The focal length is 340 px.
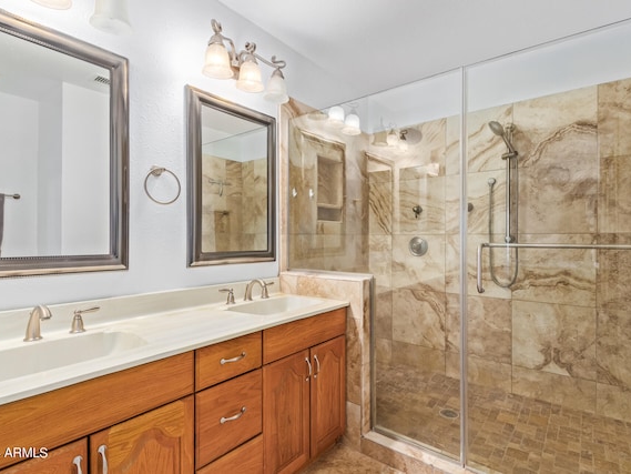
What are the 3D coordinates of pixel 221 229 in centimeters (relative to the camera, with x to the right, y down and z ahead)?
(-54, -4, 198)

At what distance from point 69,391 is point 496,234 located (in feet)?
6.96

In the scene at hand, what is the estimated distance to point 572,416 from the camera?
6.26 ft

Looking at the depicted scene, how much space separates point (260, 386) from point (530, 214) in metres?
1.80

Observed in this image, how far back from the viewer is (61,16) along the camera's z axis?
54.7 inches

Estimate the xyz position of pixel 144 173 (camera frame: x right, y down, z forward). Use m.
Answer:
(-0.81, -0.30, 1.63)

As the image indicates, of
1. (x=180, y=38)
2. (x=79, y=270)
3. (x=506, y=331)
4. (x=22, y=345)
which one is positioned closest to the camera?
(x=22, y=345)

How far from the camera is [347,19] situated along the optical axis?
2.08 meters

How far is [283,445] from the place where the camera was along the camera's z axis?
1.55 m

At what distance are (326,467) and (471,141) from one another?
1.95m

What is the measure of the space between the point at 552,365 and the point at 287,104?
236cm

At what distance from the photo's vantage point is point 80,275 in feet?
4.70

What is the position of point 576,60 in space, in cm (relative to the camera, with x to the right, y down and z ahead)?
(140, -95, 179)

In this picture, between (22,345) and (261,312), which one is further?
(261,312)

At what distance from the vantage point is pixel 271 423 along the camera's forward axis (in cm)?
148

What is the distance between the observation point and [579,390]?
1.92 meters

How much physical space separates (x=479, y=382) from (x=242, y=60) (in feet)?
7.58

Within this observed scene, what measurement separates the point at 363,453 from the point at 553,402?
1.18 metres

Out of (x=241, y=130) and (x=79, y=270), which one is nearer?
(x=79, y=270)

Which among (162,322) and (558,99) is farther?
(558,99)

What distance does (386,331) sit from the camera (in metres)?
2.13

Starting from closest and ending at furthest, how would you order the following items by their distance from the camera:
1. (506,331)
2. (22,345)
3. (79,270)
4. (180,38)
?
(22,345)
(79,270)
(180,38)
(506,331)

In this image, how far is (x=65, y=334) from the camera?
1.31 meters
